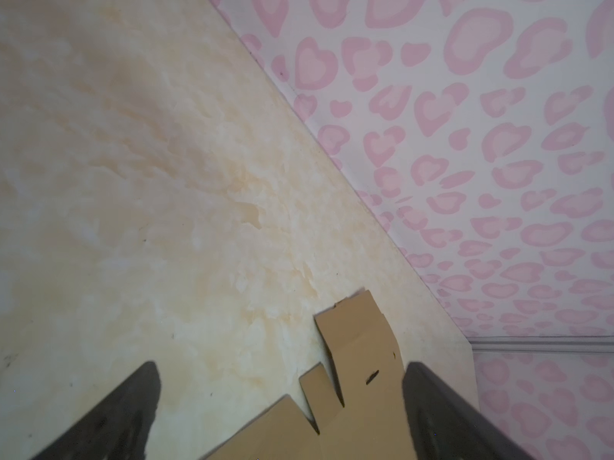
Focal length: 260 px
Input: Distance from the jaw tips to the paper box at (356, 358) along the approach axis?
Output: Approximately 18 cm
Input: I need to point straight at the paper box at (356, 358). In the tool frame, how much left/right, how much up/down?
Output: Right: 11 cm / down: 22 cm
